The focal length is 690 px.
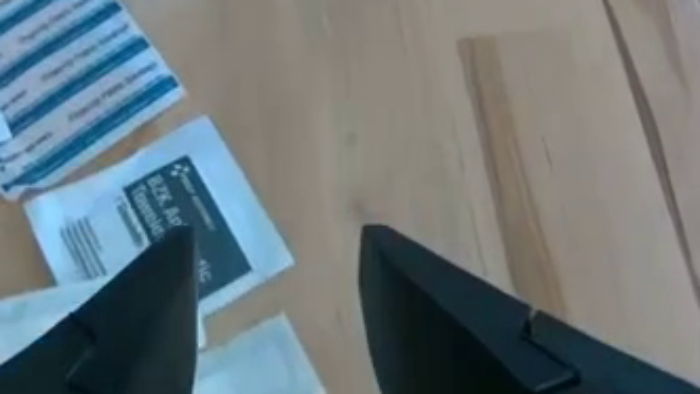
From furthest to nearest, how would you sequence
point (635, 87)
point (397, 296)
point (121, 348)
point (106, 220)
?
point (635, 87) → point (106, 220) → point (397, 296) → point (121, 348)

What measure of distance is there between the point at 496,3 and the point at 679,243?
0.080 meters

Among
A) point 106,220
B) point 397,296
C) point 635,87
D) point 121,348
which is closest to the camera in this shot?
point 121,348

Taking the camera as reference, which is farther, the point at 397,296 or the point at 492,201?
the point at 492,201

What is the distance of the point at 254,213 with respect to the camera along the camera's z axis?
0.182 meters

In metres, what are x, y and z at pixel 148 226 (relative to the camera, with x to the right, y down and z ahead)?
(-0.053, 0.008, 0.178)

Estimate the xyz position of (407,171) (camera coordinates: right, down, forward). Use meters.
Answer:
(0.015, -0.007, 0.189)

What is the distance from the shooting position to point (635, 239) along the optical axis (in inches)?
7.45

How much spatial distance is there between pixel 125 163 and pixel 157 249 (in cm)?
9.7

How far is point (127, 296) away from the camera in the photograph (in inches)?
3.02

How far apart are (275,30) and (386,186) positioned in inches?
2.20

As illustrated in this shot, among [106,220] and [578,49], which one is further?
[578,49]

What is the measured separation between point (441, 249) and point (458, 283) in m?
0.097

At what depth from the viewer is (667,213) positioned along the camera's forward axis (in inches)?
7.55

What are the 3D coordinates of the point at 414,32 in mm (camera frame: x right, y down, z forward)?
(18, -47, 200)

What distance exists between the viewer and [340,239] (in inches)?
7.19

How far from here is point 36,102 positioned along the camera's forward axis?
184 millimetres

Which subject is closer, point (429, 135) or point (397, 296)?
point (397, 296)

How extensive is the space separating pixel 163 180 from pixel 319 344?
0.059m

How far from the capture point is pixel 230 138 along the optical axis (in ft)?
0.615

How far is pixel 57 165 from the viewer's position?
0.592 ft

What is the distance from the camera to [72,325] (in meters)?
0.069

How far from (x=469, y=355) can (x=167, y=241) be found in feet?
0.148
